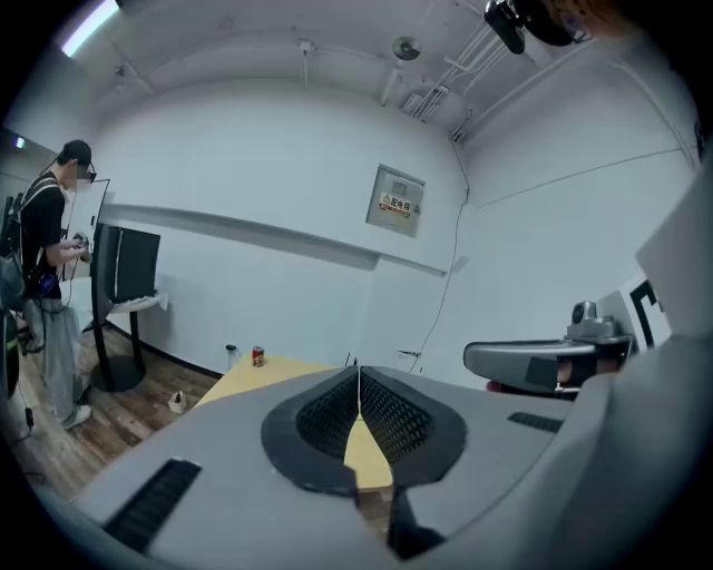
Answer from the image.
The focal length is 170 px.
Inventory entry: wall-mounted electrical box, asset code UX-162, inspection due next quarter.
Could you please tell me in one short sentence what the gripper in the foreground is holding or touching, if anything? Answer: The gripper does not appear to be holding anything.
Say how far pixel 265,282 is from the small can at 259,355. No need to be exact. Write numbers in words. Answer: seventy-five centimetres
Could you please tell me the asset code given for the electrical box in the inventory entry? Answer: Asset code UX-162
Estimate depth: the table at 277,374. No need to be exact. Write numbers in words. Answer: sixty-four centimetres
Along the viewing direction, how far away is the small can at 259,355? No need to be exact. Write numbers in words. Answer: sixty-five centimetres
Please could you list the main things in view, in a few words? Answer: Gripper, person, can, tables, electrical box, walls, wooden floor
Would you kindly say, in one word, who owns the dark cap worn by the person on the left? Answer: Unknown
